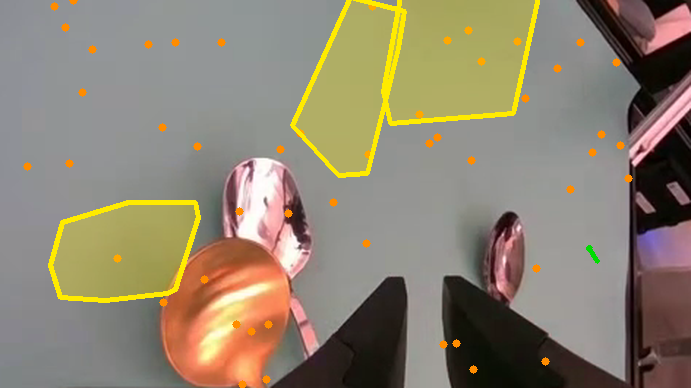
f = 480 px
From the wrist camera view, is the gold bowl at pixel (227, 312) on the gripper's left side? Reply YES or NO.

YES.

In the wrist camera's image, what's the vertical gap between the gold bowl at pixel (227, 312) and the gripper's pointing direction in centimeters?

Down 2.6 cm.

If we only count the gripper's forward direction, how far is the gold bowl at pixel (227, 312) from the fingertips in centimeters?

Approximately 3.5 cm.

